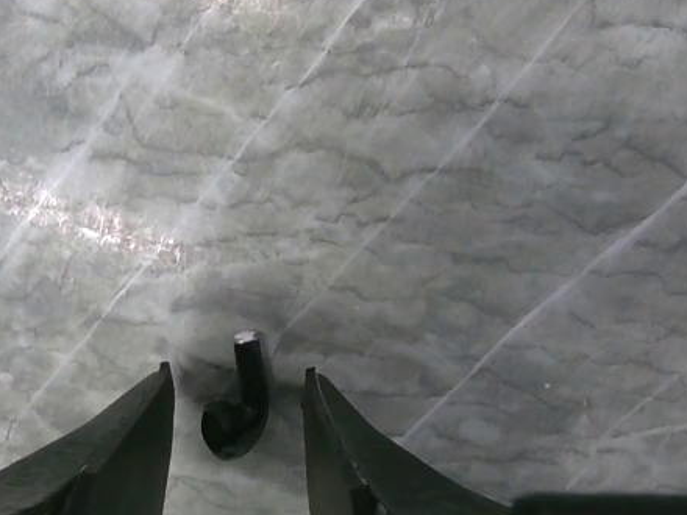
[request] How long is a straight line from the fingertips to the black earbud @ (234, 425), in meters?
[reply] About 0.009m from the black earbud @ (234, 425).
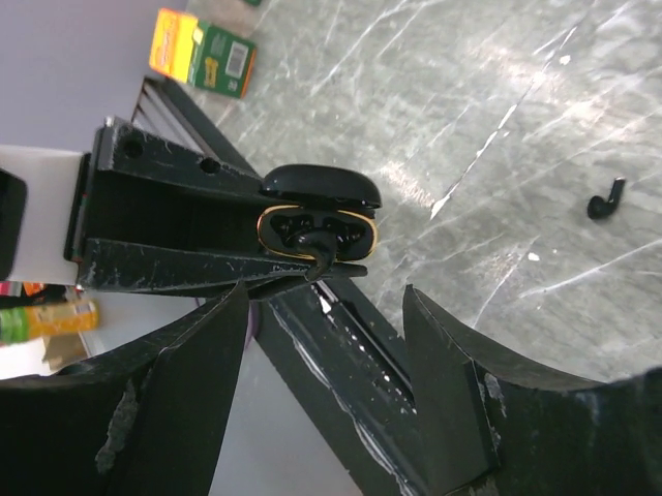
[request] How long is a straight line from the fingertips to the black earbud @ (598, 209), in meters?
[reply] About 0.220m from the black earbud @ (598, 209).
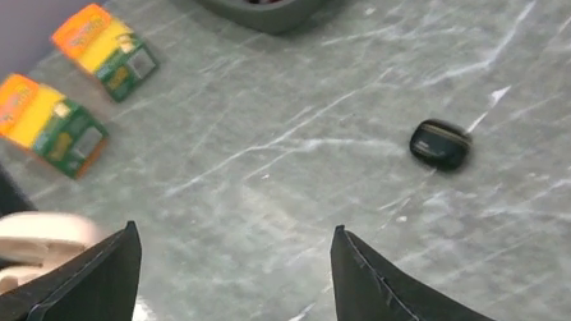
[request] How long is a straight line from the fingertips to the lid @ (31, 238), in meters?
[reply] About 0.080m from the lid @ (31, 238).
